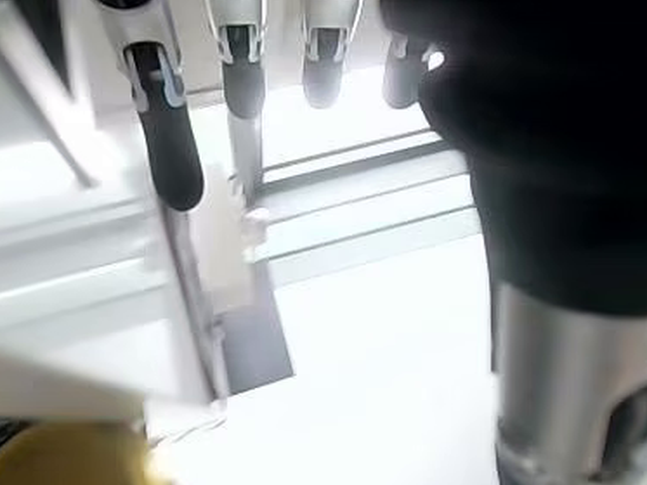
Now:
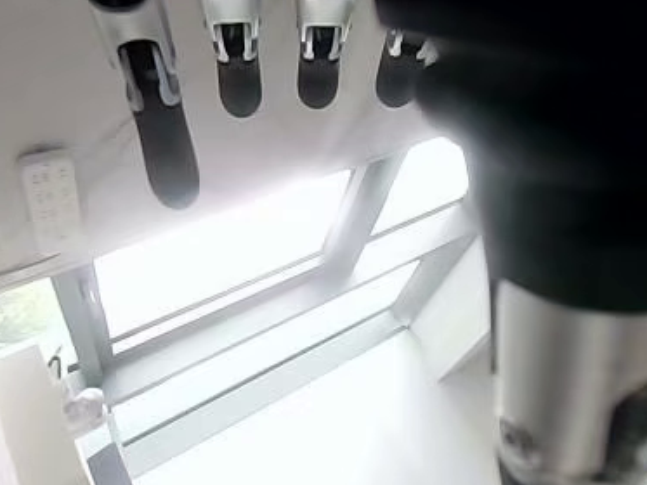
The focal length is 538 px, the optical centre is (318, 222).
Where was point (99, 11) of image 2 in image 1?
on the gripper
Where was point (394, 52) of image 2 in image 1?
on the gripper
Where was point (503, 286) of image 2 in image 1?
on the gripper
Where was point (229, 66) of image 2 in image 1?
on the gripper
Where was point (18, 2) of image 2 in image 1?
out of view
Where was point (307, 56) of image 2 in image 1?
on the gripper
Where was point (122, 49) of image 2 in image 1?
on the gripper
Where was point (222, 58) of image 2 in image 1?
on the gripper
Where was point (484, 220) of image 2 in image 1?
on the gripper
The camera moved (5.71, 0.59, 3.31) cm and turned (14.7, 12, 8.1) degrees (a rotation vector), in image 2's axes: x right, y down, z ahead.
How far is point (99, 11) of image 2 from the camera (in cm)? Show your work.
Match in image 1: it moves with the camera, so can't triangulate
Depth ≈ 11.8 cm
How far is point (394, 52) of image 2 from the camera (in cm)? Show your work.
Match in image 1: it moves with the camera, so can't triangulate
Depth ≈ 16.5 cm
